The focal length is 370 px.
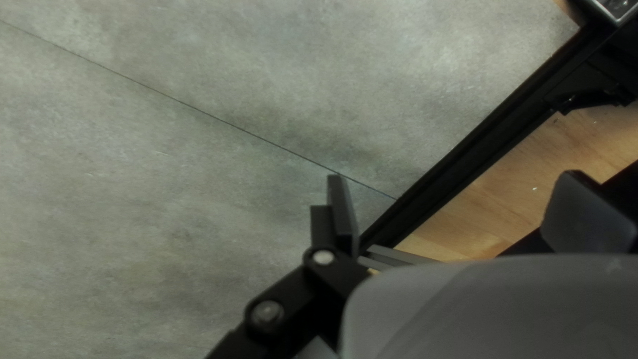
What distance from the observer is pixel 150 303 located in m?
0.37

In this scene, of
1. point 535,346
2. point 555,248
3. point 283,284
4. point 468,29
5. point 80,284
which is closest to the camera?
point 535,346

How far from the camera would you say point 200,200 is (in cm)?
27.9

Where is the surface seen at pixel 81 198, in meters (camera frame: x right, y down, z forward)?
(-0.174, 0.014, 0.267)

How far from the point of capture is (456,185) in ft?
0.93

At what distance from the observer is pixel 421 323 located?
0.229 ft

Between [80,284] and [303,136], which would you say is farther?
[80,284]

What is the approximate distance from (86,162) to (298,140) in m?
0.14

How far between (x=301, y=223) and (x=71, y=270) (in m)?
0.21

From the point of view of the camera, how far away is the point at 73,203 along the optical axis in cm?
26.9

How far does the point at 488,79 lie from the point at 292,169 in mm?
143

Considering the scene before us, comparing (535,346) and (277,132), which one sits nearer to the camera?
(535,346)

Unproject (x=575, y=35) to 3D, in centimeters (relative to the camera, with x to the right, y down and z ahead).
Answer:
(14.9, -8.4, 21.4)

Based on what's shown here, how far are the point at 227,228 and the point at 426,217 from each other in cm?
16.4

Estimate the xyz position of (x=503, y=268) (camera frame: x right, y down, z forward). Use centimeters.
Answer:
(4.0, 2.0, 8.1)

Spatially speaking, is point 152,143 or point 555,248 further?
point 152,143

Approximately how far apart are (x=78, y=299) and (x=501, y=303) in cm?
39.6

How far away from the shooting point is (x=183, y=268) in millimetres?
333

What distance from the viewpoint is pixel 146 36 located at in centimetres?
19.4

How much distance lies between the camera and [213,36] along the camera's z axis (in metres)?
0.20

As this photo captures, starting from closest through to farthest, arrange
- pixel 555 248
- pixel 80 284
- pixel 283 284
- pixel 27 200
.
1. pixel 283 284
2. pixel 555 248
3. pixel 27 200
4. pixel 80 284

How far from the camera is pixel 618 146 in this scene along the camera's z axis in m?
0.28

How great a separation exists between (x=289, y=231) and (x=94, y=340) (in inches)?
10.95
